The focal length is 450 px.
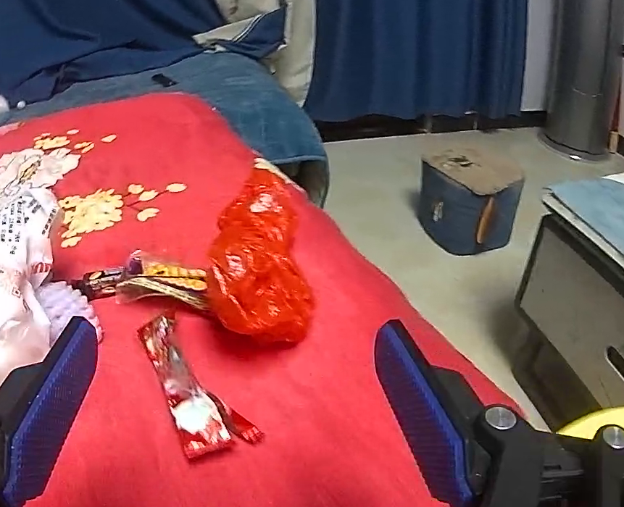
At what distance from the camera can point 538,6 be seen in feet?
5.97

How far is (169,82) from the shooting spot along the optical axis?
1140mm

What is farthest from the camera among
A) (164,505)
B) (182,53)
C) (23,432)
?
(182,53)

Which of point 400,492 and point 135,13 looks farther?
point 135,13

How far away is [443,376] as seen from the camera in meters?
0.09

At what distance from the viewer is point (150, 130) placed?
1.705 feet

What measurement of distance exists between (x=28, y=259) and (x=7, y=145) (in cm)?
40.0

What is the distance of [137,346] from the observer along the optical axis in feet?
0.81

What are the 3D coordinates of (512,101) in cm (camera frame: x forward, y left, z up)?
(203.5, -105.9, 74.1)

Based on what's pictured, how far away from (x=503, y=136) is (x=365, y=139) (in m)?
0.76

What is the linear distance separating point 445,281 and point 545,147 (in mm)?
1302

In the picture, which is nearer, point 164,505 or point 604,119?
point 164,505

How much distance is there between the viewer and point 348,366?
0.24 metres

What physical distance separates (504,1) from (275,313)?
2.11 metres

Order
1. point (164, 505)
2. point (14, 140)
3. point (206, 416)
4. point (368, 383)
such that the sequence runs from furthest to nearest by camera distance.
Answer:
1. point (14, 140)
2. point (368, 383)
3. point (206, 416)
4. point (164, 505)

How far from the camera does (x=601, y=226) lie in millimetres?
647

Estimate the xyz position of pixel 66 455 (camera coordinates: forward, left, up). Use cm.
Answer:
(17.9, 11.6, -10.4)

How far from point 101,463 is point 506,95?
2.31 m

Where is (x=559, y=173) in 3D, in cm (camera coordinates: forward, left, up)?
(179.4, -115.1, 33.0)

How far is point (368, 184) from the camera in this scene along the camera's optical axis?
5.511 feet

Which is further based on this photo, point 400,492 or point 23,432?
point 400,492

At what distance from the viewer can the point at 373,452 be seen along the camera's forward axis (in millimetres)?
199

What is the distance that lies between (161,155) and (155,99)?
214mm
